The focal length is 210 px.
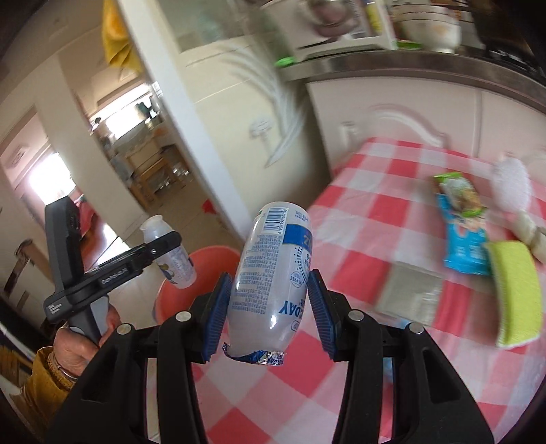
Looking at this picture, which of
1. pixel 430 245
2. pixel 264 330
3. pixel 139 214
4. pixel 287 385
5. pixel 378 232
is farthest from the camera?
pixel 139 214

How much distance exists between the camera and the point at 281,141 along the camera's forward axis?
0.545 metres

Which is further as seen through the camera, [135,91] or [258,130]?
[135,91]

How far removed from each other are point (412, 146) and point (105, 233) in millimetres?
3328

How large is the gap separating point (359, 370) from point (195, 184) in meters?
2.282

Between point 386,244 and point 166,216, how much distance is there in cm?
200.4

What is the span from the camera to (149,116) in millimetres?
3485

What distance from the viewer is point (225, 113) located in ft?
1.355

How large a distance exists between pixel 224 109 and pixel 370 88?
320 millimetres

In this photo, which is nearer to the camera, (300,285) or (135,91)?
(300,285)

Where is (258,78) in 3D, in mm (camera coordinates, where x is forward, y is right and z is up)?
(425, -29, 356)

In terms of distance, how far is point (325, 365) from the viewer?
15.8 centimetres

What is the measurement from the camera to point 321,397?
0.135 metres

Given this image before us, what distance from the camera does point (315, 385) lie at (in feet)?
0.480

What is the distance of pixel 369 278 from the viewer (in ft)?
0.671

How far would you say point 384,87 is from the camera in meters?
0.307

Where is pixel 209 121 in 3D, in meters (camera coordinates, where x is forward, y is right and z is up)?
(0.392, -0.129, 0.214)

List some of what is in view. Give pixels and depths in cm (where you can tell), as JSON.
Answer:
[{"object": "red-checked tablecloth", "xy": [358, 239], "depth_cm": 24.5}, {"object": "green sponge", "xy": [515, 293]}, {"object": "white brush", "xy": [512, 184]}, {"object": "silver packet", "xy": [408, 293], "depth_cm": 16.4}]
